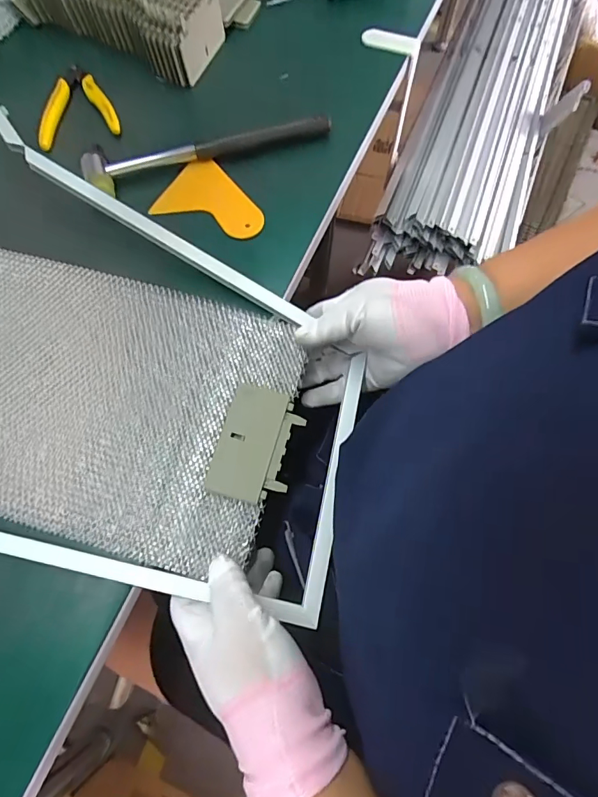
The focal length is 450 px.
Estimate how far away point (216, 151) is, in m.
0.405
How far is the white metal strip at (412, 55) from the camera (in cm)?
53.8
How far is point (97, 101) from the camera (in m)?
0.445
